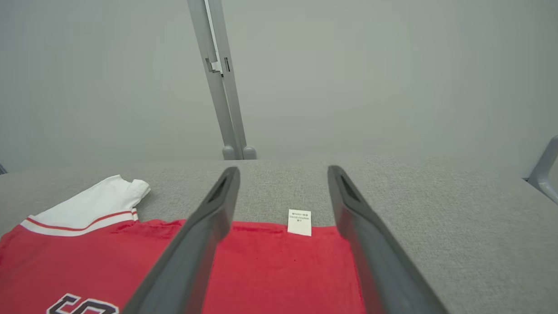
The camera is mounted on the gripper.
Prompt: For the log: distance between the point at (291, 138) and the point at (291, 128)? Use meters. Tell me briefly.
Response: The point at (291, 128) lies at a distance from the point at (291, 138) of about 0.034 m.

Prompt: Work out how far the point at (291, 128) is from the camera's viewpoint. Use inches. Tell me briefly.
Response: The distance between the lens and the point at (291, 128) is 26.5 in.

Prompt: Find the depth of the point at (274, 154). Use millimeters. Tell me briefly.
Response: The point at (274, 154) is at a depth of 725 mm.

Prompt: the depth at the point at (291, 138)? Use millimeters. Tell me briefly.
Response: The distance between the lens and the point at (291, 138) is 691 mm.

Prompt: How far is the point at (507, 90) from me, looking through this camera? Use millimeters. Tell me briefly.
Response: Along the camera's viewing axis, the point at (507, 90) is 567 mm out.

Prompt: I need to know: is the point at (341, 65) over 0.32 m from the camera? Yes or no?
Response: yes

